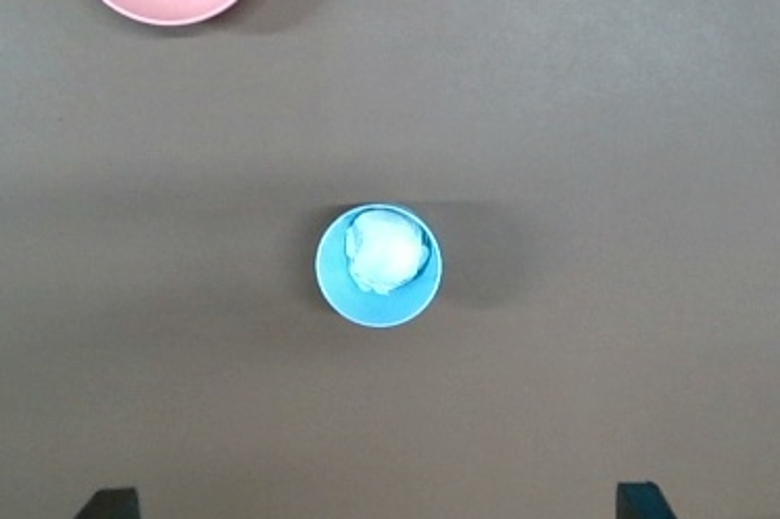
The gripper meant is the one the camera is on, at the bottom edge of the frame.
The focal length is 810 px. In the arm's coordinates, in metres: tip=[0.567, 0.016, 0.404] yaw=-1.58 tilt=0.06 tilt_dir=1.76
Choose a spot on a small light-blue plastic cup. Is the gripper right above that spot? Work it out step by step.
Small light-blue plastic cup: pixel (403, 303)
Going straight down, the gripper lands at: (445, 212)
Offset right in the image ≈ -0.027 m
Offset up in the image ≈ -0.053 m
Image right, in the arm's axes = (cos(yaw), sin(yaw)) = (cos(-1.58), sin(-1.58)) = (-0.009, -1.000)
Image up, in the arm's axes = (-sin(yaw), cos(yaw)) = (1.000, -0.009)
Move = offset right × image right + offset up × image up = -0.027 × (-0.009, -1.000) + (-0.053) × (1.000, -0.009) = (-0.053, 0.027) m
Goal = tip + move = (0.567, 0.016) + (-0.053, 0.027) = (0.514, 0.043) m
Distance to move = √((-0.053)² + 0.027²) = 0.059 m
Lined up (within 0.02 m)? 0.059 ≥ 0.02, so no
